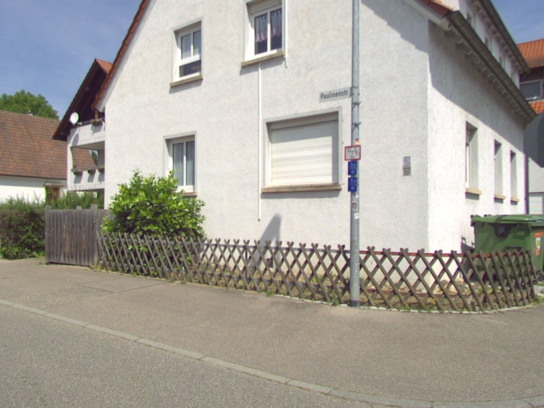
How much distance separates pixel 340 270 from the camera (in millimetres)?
8863

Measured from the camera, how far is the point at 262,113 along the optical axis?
32.8 ft

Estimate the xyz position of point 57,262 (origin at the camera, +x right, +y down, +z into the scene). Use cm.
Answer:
(-533, 143, 1108)

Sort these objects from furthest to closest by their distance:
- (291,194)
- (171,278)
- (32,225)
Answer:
(32,225)
(291,194)
(171,278)

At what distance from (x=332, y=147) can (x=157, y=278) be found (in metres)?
4.29

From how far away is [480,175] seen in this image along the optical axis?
11.1 meters

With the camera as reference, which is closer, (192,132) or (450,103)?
(450,103)

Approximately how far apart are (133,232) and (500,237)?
7.35 metres

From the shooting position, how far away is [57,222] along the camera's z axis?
11169mm

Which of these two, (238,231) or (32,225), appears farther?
(32,225)

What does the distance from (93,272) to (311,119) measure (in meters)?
5.77

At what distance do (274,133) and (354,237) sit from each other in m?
2.81

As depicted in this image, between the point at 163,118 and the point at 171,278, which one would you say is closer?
the point at 171,278

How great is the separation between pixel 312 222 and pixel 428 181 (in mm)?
2265

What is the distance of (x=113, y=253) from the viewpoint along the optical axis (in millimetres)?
9818

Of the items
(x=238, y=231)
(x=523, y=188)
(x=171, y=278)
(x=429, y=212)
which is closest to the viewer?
(x=429, y=212)

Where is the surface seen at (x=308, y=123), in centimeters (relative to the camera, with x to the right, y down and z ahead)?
(72, -158, 956)

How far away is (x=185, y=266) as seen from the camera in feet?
28.2

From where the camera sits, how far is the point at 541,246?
9308 mm

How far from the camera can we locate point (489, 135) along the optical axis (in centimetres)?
1196

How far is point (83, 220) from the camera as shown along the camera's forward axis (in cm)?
1053

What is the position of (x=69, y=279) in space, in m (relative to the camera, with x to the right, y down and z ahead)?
(-4.17, 1.52, 9.19)

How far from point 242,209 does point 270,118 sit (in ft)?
6.52
